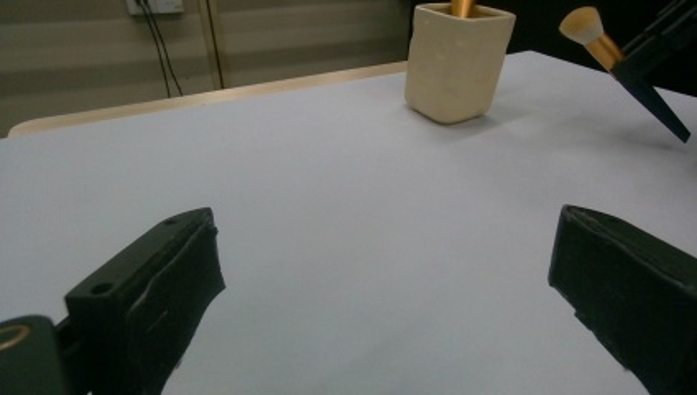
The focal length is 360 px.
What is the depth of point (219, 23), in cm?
135.4
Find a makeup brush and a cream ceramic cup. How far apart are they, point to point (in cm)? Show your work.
Makeup brush: at (582, 25), depth ≈ 33.4 cm
Cream ceramic cup: at (457, 45), depth ≈ 33.8 cm
Difference across the image ≈ 11.9 cm
Depth difference = 33.8 - 33.4 = 0.4 cm
Distance = sqrt(difference across the image^2 + depth difference^2) = sqrt(11.9^2 + 0.4^2) = 11.9 cm
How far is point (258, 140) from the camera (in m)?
0.349
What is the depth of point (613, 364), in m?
0.180
